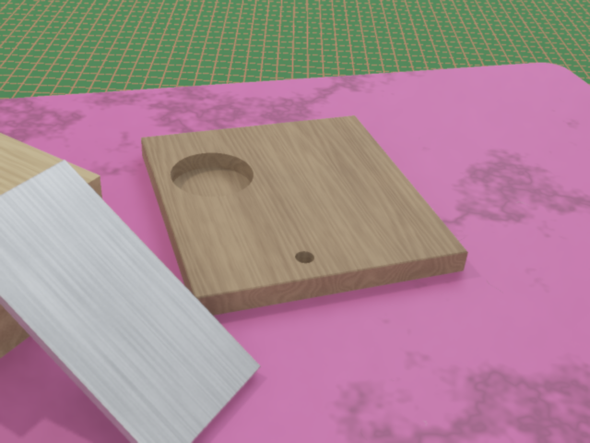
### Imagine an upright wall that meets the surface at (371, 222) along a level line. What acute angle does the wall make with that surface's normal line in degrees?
about 0 degrees

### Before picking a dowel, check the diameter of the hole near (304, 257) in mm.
about 9 millimeters

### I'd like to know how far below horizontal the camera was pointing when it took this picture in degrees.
about 35 degrees

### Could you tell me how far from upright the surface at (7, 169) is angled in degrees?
about 90 degrees

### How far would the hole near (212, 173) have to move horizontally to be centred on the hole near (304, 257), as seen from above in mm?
about 81 millimeters

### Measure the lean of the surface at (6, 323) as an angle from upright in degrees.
about 0 degrees

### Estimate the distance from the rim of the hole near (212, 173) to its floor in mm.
about 9 millimeters

